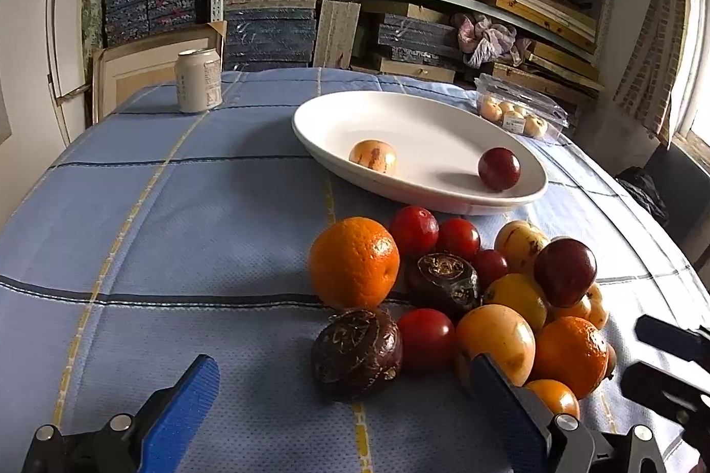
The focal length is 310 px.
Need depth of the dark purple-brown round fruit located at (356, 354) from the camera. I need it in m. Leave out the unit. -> 0.119
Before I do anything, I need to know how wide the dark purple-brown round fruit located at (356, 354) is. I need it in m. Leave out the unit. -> 0.039
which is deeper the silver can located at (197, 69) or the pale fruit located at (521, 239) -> silver can
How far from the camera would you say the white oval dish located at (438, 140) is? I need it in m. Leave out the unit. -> 0.339
